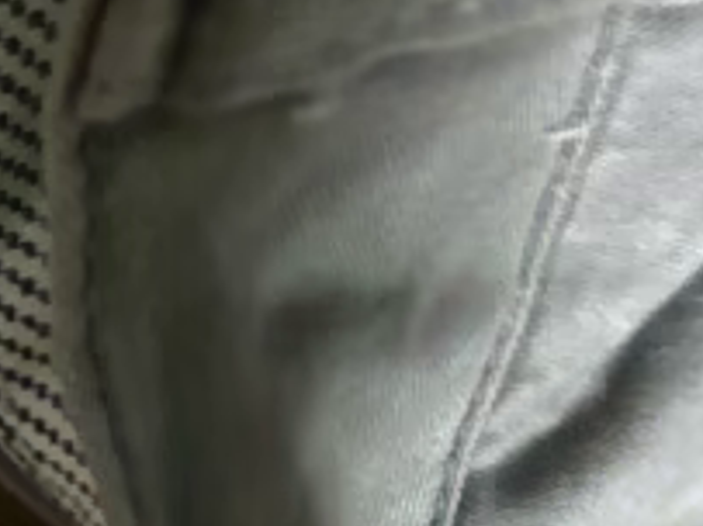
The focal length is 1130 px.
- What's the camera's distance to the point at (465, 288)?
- 11.1 centimeters from the camera.
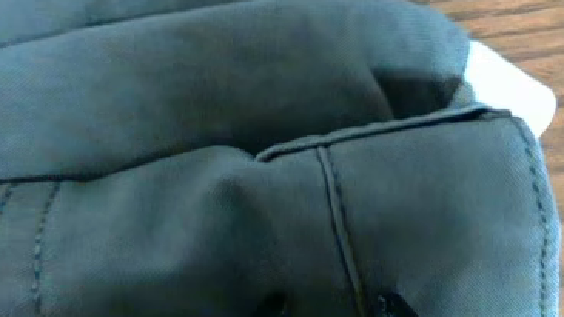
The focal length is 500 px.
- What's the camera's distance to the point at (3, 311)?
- 10.6 centimeters from the camera.
